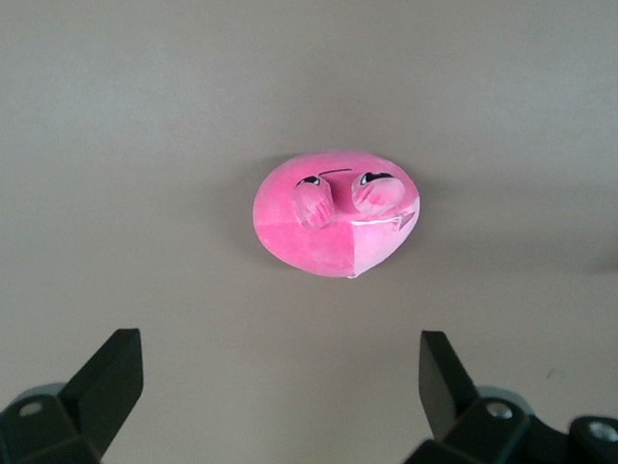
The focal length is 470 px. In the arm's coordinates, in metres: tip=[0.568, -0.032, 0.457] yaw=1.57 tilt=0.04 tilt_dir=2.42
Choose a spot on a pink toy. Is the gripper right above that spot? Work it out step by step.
Pink toy: at (335, 212)
Going straight down, the gripper lands at: (292, 223)
Error right in the image ≈ 0.044 m
Error up in the image ≈ 0.013 m
Image right, in the arm's axes = (cos(yaw), sin(yaw)) = (cos(1.57), sin(1.57)) = (0.001, 1.000)
Image up, in the arm's axes = (-sin(yaw), cos(yaw)) = (-1.000, 0.001)
Move = error right × image right + error up × image up = 0.044 × (0.001, 1.000) + 0.013 × (-1.000, 0.001) = (-0.013, 0.044) m
Goal = tip + move = (0.568, -0.032) + (-0.013, 0.044) = (0.555, 0.012) m
Length of the move = √((-0.013)² + 0.044²) = 0.046 m
Lined up (within 0.02 m)? 0.046 ≥ 0.02, so no
